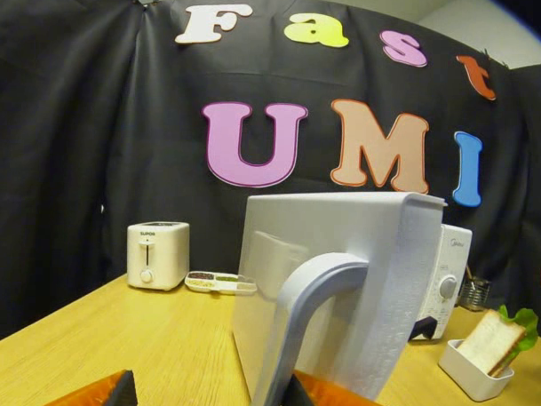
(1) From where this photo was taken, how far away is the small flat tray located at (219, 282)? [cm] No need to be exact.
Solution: The small flat tray located at (219, 282) sits about 68 centimetres away.
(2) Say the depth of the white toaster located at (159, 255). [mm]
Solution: Close to 576 millimetres.
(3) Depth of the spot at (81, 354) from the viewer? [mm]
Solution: The spot at (81, 354) sits about 254 millimetres away.
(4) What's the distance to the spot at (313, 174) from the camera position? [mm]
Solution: 802 millimetres from the camera.
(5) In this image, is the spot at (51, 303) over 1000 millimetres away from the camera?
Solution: nope
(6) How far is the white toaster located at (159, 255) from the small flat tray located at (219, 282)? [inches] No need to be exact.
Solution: I get 7 inches.
